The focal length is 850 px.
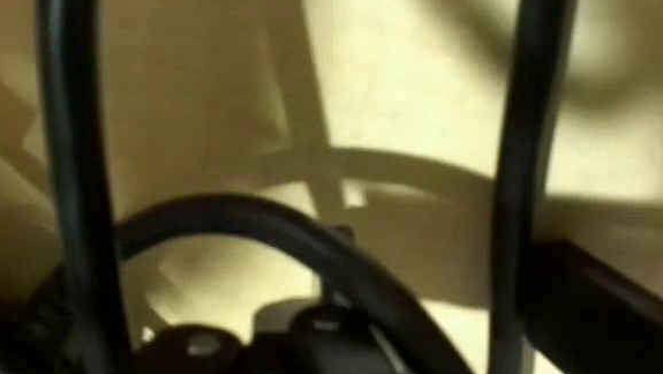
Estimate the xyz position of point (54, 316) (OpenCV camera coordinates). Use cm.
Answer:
(-6.6, 3.1, 19.9)

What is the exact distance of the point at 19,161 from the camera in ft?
0.667

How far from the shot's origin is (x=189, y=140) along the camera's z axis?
18.3cm

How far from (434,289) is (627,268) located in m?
0.041

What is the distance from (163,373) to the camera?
0.111 meters

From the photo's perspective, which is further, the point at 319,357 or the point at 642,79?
the point at 642,79

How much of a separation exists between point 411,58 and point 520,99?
0.021 m

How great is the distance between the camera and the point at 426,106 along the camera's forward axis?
0.160 metres

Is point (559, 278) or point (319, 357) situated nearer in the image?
point (319, 357)

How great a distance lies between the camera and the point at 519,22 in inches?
5.49

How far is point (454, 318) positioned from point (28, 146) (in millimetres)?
108

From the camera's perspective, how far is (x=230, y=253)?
0.200 meters

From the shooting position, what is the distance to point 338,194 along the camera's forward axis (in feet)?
0.591

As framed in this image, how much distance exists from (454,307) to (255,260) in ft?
0.156

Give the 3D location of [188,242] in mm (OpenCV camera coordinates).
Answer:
(-35, 13, 202)

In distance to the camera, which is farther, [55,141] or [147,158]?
[147,158]

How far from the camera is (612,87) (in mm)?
147
